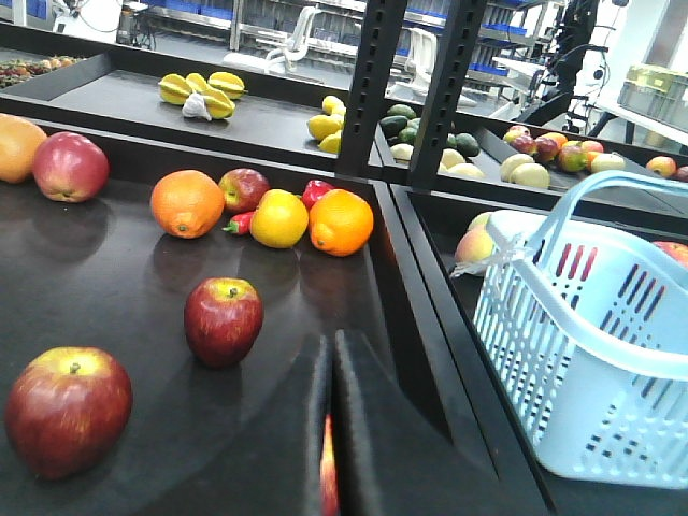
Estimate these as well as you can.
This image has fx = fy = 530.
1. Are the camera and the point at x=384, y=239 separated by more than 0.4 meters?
Yes.
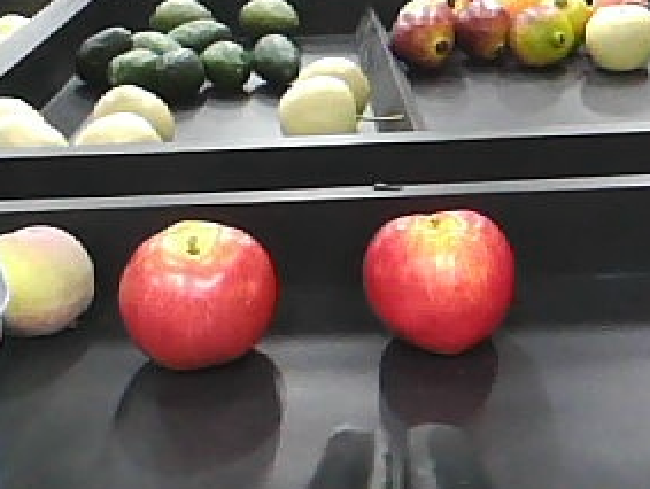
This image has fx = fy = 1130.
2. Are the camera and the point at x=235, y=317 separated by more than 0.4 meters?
Yes.
